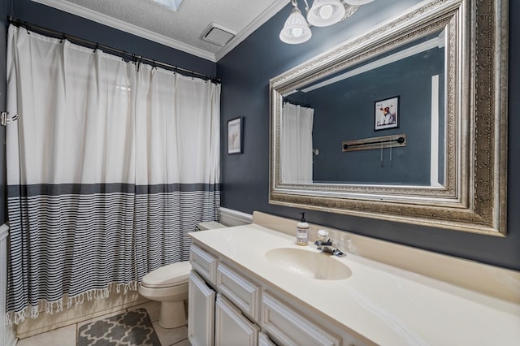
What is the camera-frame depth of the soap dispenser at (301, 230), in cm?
130.3
